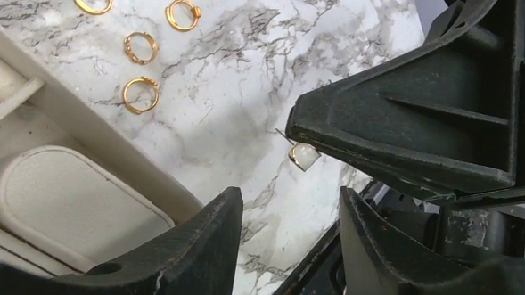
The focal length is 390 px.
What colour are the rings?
The rings are gold.
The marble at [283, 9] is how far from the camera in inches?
13.9 inches or so.
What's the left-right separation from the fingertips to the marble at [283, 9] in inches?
Looks like 0.5 inches to the left.
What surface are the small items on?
A white and grey marbled surface
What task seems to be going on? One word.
Sorting
